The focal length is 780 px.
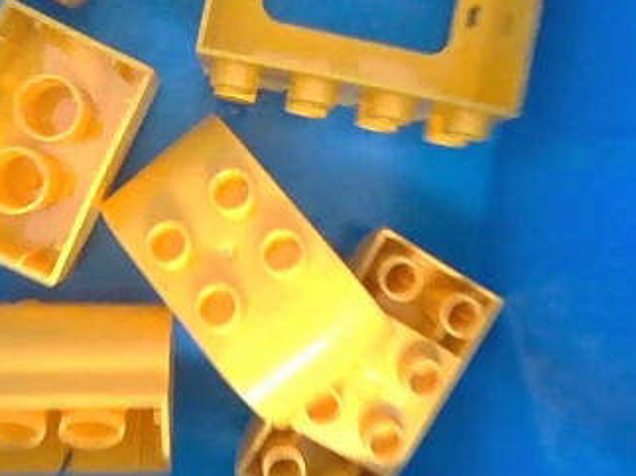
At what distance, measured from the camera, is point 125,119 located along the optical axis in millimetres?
152

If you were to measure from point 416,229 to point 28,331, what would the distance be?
9.0 centimetres

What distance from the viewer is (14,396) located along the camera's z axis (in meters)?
0.142

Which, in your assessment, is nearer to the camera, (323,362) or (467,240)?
(323,362)

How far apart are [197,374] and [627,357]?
9.7 cm

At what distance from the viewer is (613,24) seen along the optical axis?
14.2 centimetres

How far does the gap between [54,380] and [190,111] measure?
0.224ft

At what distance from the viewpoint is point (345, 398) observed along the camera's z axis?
0.165 metres

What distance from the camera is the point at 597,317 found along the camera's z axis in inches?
5.29

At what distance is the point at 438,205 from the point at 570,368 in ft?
0.189

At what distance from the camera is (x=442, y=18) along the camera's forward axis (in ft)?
0.600

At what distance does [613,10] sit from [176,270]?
0.313 ft

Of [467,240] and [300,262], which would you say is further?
[467,240]

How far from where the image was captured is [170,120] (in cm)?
17.8

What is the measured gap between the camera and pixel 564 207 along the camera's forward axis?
151 mm

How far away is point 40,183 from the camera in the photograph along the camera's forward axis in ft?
0.523

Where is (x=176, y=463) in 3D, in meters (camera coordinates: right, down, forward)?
(-0.033, 0.053, 0.178)

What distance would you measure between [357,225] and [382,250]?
1.3 centimetres

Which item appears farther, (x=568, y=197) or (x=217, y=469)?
(x=217, y=469)

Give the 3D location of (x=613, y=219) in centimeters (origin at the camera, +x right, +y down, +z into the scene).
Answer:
(5.1, -0.3, 13.4)

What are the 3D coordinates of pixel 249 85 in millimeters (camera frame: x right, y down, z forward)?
(-14, -30, 154)
